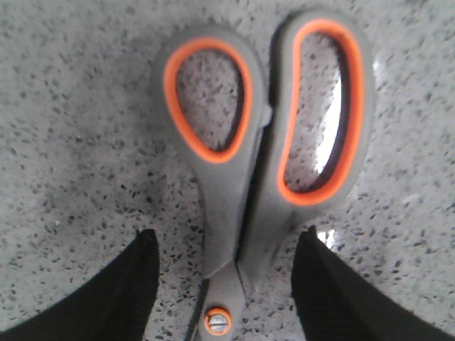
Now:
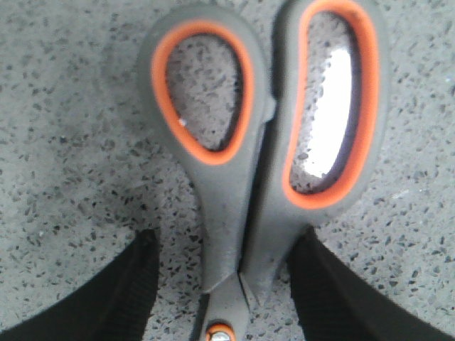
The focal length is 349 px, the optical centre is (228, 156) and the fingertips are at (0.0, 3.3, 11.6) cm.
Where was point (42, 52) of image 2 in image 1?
[61, 63]
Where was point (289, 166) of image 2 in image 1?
[283, 166]
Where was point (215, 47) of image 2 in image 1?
[213, 60]
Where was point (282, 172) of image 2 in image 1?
[277, 172]
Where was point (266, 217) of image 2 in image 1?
[262, 211]
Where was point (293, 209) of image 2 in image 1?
[286, 205]
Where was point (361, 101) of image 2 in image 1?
[349, 111]
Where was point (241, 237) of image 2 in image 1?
[239, 229]
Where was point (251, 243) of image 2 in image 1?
[248, 234]
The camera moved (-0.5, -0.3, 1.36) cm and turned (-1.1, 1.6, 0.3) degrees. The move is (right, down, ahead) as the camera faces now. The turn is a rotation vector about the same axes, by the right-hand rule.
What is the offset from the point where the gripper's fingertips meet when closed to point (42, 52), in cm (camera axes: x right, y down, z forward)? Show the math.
Match in image 1: (61, 63)
Lens distortion: small
Without the rotation = (61, 63) rotated by (1.1, -1.6, -0.3) degrees = (47, 55)
Parallax in x = 47 - 42 = 5 px, too small to triangulate
Depth by eye ~ 11.9 cm
Right of the camera = (x - centre x) * depth / focal length = (42 - 228) * 11.9 / 349 = -6.3 cm
Down from the camera = (y - centre y) * depth / focal length = (52 - 156) * 11.9 / 349 = -3.5 cm
From the fingertips = (right, down, depth) - fingertips = (-6.3, -3.5, 11.9) - (0.0, 3.3, 11.6) = (-6.3, -6.8, 0.3) cm
Between the fingers? no
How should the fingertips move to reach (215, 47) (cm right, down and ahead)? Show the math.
Match in image 1: (213, 60)
Lens distortion: small
Without the rotation = (213, 60) rotated by (1.1, -1.6, -0.3) degrees = (203, 53)
Parallax in x = 203 - 215 = -12 px
Pixels from centre = 203 - 228 = -25 px
Depth = (focal length * move right - pixels from centre * move ahead) / parallax = (349 * (-0.5) - (-25) * 1.36) / (-12) = (-174.5 - (-34)) / (-12) = -140.5 / (-12) = 11.7 cm
Right of the camera = (x - centre x) * depth / focal length = (215 - 228) * 11.7 / 349 = -0.4 cm
Down from the camera = (y - centre y) * depth / focal length = (47 - 156) * 11.7 / 349 = -3.7 cm
From the fingertips = (right, down, depth) - fingertips = (-0.4, -3.7, 11.7) - (0.0, 3.3, 11.6) = (-0.4, -7.0, 0.1) cm
Between the fingers? no
